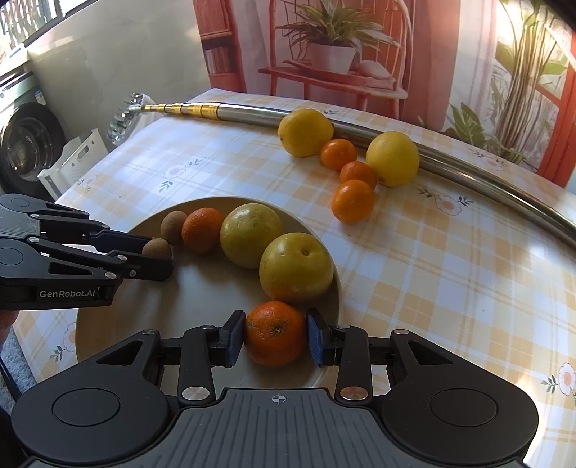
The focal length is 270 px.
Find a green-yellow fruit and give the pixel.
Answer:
(296, 267)

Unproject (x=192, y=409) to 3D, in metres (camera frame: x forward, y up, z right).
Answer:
(0.051, -0.036, -0.019)

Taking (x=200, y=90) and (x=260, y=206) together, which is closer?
(x=260, y=206)

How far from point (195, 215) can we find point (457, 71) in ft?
2.13

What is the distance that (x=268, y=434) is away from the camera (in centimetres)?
4.6

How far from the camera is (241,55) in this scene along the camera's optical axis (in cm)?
70.9

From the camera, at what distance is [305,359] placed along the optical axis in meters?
0.14

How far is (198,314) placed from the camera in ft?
0.61

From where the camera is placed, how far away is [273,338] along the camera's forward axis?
0.12 metres

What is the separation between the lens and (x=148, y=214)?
270 mm

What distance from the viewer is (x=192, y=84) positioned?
41.38 inches

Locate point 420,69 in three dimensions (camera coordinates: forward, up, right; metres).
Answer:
(0.468, 0.439, 0.348)

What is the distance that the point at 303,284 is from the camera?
0.499 ft

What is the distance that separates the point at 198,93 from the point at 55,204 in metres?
1.19

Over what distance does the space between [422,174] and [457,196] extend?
0.05 metres

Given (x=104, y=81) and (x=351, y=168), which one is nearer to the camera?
(x=351, y=168)

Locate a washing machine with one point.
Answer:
[25, 144]

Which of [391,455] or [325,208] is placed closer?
[391,455]

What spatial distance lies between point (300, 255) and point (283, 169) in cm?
16.4
